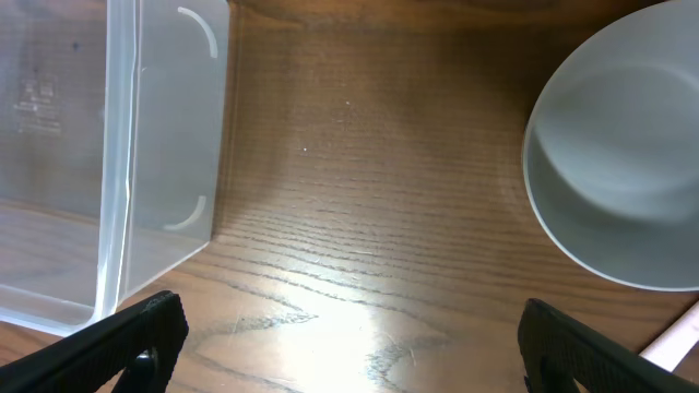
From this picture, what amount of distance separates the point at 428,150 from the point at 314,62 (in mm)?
86

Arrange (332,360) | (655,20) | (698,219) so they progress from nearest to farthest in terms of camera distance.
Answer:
(655,20) → (698,219) → (332,360)

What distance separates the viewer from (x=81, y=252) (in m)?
0.262

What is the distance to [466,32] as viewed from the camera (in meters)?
0.194

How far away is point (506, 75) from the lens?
0.194 meters

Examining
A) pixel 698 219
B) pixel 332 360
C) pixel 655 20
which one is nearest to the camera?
pixel 655 20

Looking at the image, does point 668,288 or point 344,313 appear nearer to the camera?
point 668,288

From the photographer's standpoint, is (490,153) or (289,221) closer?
(490,153)

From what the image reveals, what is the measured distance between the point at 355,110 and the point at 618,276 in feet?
0.515

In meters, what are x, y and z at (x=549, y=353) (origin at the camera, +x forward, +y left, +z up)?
(0.081, -0.047, -0.036)

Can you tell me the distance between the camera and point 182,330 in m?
0.098

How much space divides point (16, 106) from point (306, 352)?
0.273m

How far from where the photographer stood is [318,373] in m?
0.243

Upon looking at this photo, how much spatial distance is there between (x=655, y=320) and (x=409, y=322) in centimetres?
13.7

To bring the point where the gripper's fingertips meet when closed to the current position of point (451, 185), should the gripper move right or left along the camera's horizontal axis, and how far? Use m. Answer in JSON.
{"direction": "right", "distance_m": 0.062}

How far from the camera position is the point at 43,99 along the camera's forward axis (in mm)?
249

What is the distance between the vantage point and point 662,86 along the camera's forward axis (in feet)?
0.584

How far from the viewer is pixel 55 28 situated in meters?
0.239

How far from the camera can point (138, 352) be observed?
0.077 metres

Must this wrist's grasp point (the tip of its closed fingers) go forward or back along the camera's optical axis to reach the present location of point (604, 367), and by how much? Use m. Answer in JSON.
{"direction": "back", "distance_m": 0.031}

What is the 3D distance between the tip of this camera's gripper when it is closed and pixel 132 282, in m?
0.129

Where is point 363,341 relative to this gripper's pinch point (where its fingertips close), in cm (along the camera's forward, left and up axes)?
(13.8, -1.1, -6.1)

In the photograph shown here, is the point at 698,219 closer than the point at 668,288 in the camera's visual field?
No

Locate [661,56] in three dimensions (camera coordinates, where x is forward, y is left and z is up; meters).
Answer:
(0.173, -0.155, 0.068)

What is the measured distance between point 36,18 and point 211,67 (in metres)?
0.134

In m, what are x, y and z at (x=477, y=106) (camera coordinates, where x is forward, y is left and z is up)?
(0.199, -0.074, 0.050)

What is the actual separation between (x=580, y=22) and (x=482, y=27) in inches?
1.93
